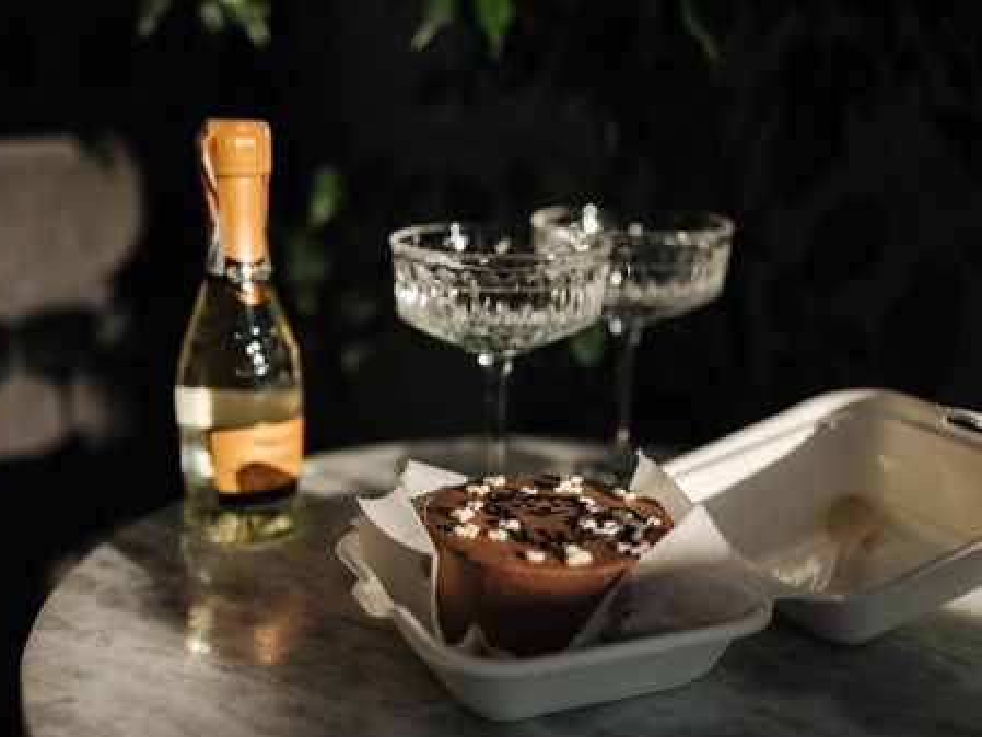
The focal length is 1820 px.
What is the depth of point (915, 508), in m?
0.844
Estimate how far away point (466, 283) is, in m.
0.838
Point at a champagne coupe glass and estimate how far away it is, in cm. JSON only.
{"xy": [644, 283], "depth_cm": 94.1}
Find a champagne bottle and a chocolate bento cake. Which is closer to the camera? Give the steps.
Champagne bottle: pixel (239, 355), depth ~ 87.4 cm
Chocolate bento cake: pixel (534, 554), depth ~ 71.1 cm
Comparison: 71.1 < 87.4
Closer to the camera: chocolate bento cake
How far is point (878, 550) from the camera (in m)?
0.843
